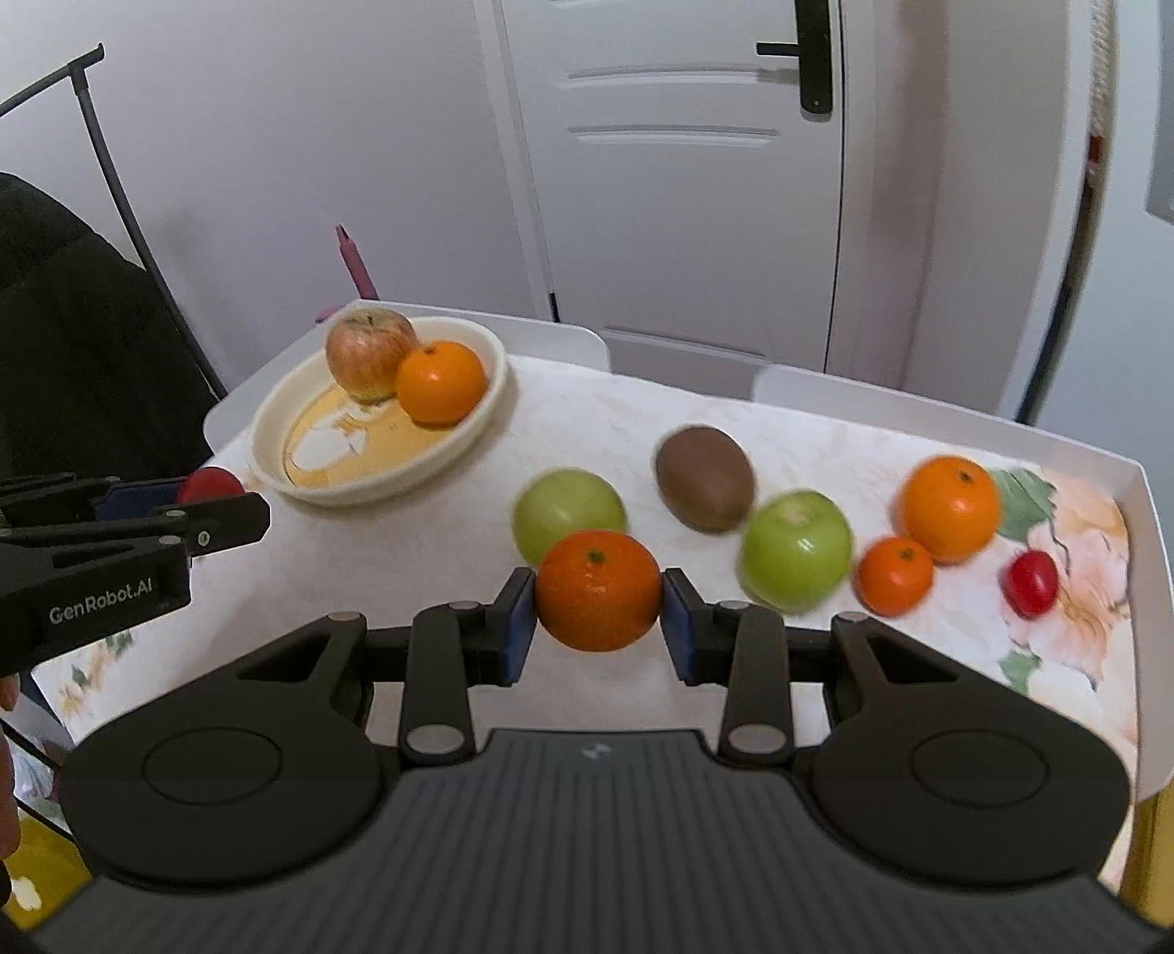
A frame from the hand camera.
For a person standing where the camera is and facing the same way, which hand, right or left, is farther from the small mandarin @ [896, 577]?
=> Left
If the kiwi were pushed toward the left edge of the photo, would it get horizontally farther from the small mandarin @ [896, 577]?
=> Yes
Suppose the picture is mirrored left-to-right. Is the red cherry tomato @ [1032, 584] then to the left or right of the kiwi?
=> Left
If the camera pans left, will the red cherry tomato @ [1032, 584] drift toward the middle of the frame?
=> No
